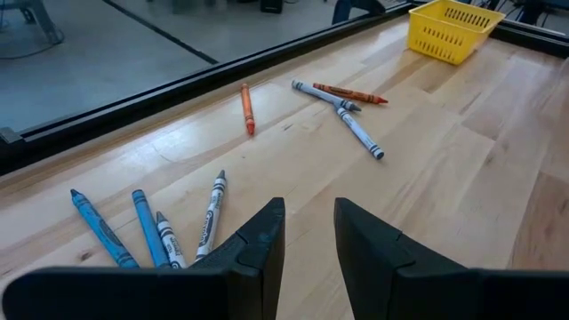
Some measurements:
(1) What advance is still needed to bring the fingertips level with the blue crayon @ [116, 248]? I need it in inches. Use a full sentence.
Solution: The forward distance from the fingertips along the approach axis to the blue crayon @ [116, 248] is 2.1 inches.
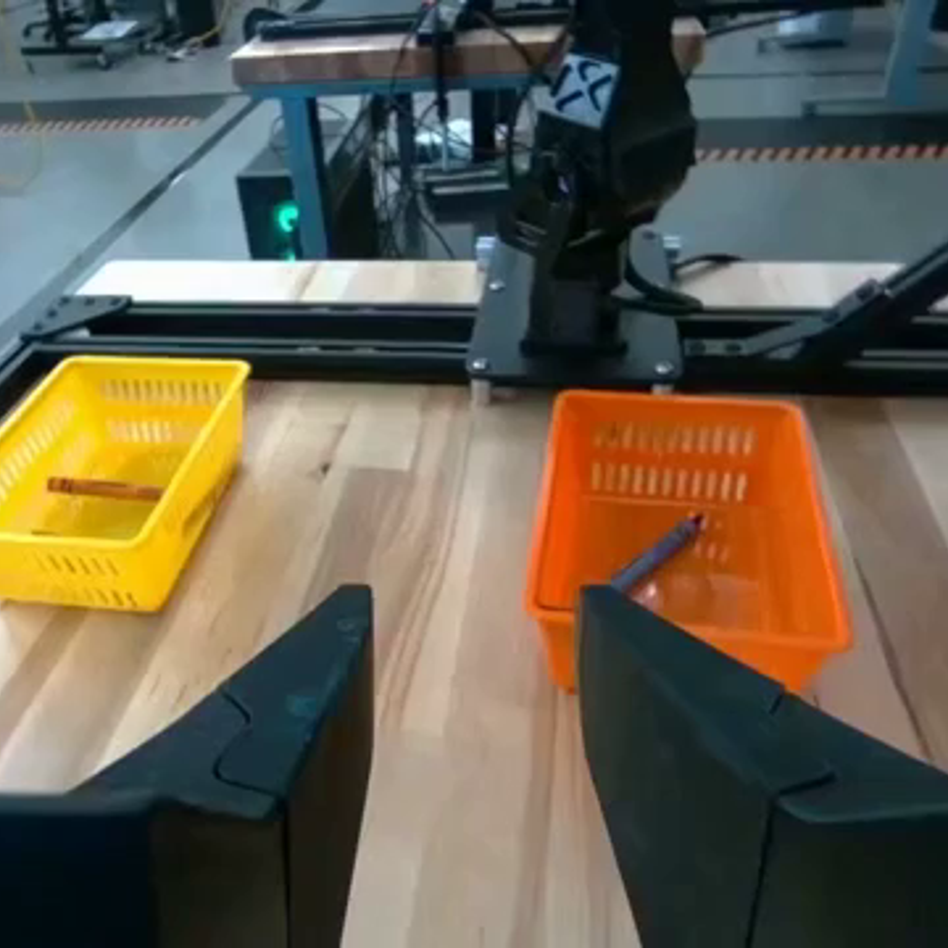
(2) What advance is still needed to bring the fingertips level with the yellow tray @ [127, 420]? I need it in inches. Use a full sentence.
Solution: The forward distance from the fingertips along the approach axis to the yellow tray @ [127, 420] is 15.1 inches.
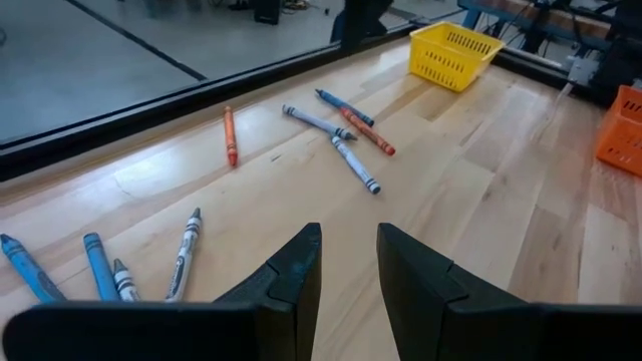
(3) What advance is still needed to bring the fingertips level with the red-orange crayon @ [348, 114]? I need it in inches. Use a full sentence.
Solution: The forward distance from the fingertips along the approach axis to the red-orange crayon @ [348, 114] is 10.9 inches.
